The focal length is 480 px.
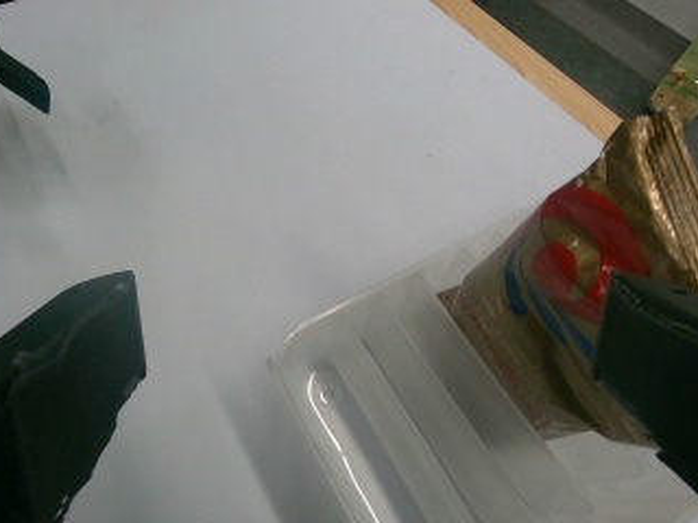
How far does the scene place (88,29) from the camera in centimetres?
41.7

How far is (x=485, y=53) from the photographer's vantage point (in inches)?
17.18

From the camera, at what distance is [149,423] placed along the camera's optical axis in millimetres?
260

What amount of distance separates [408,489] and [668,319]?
212 mm

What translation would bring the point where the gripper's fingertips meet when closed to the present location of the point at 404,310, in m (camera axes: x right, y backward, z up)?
(0.025, -0.132, -0.019)

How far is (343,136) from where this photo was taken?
14.83 inches

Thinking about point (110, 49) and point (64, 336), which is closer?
point (64, 336)

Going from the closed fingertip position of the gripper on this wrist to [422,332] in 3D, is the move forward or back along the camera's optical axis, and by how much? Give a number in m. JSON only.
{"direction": "forward", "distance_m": 0.126}

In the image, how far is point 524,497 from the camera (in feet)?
0.673

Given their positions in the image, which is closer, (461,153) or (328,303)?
(328,303)

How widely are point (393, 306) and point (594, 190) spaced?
0.124 m

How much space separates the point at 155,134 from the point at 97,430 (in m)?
0.338

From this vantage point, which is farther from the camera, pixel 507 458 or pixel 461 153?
pixel 461 153

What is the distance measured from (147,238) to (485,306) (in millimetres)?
232

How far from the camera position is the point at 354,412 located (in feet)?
0.892

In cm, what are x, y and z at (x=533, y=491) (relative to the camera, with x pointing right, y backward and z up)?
(7.9, -20.6, -9.9)

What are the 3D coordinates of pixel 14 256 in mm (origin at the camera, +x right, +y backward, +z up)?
(-224, -304, 4)

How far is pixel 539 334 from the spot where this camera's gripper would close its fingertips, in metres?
0.088

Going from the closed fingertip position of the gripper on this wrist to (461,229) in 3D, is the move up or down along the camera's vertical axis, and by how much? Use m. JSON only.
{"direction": "up", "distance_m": 0.029}

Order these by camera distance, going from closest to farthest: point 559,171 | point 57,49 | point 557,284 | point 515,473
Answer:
point 557,284 → point 515,473 → point 559,171 → point 57,49

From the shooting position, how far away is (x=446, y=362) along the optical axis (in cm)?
23.1

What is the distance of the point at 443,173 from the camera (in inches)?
14.34

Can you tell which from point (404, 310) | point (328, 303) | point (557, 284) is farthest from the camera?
point (328, 303)

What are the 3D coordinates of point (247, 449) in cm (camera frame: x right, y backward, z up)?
(-5.6, -25.8, -10.4)

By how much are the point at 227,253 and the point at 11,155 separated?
7.49 inches

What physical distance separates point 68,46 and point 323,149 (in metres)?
0.253

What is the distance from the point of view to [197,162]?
35.3 cm
